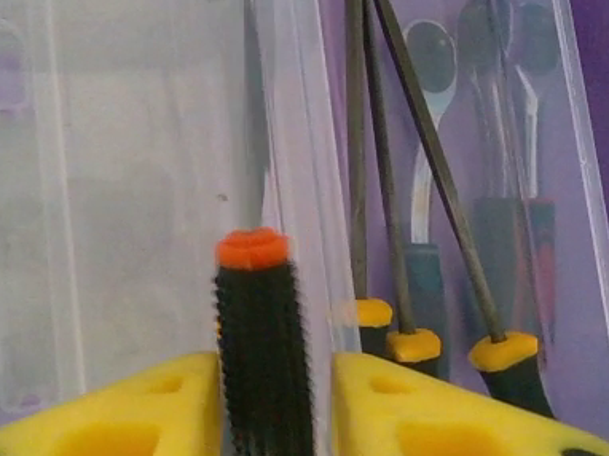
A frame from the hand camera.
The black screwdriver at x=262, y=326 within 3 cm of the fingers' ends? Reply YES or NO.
YES
